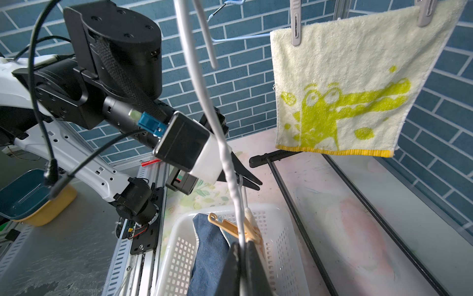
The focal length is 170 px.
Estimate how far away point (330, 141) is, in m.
0.38
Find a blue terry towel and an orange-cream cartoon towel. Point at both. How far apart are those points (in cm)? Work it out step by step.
Blue terry towel: at (212, 250), depth ≈ 34.4 cm
Orange-cream cartoon towel: at (350, 79), depth ≈ 28.6 cm
Gap in the image plane ≈ 39.3 cm
Depth gap = 34.4 - 28.6 = 5.8 cm
Straight-line distance = √(gap in the image plane² + depth gap²) = √(39.3² + 5.8²) = 39.7 cm
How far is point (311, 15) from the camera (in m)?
0.56
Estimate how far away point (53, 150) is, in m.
0.32
